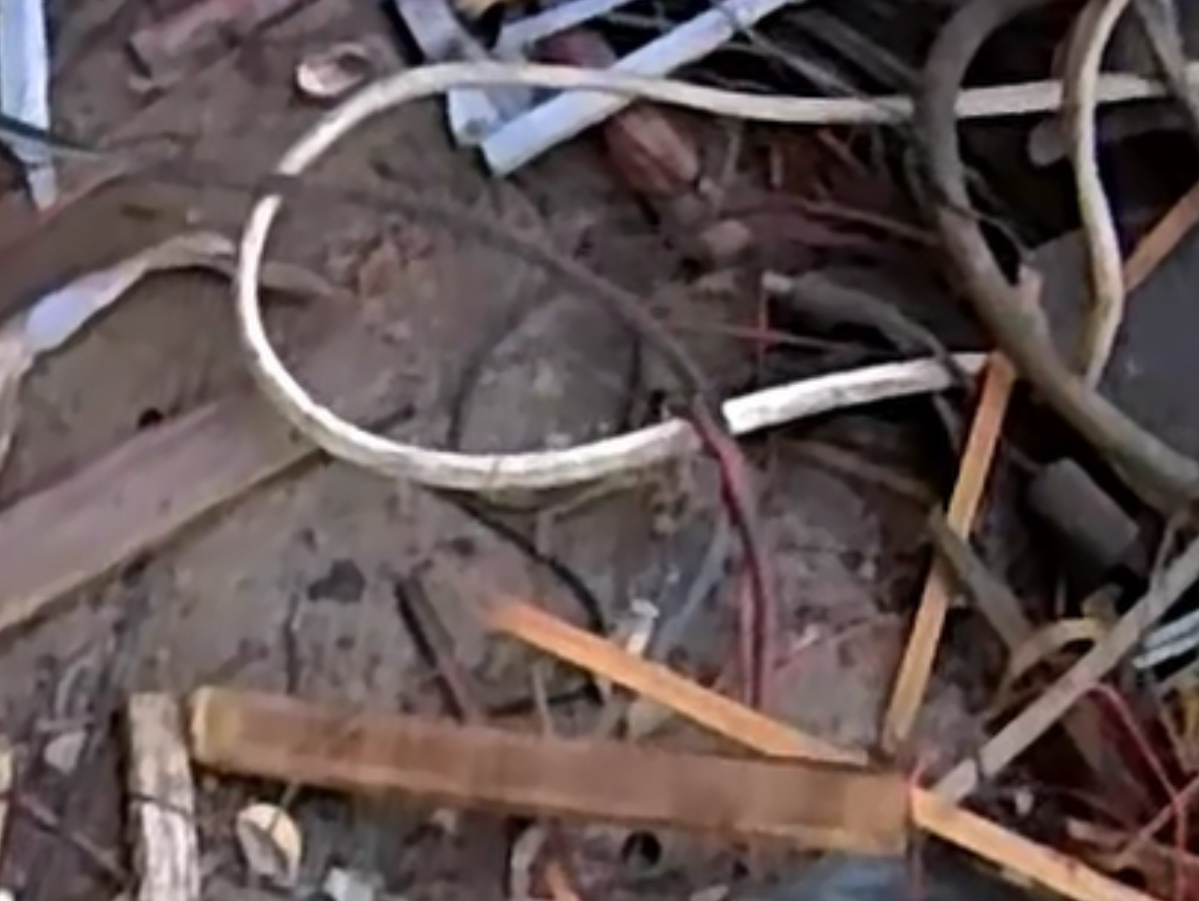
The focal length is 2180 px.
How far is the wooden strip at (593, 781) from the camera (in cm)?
46.6
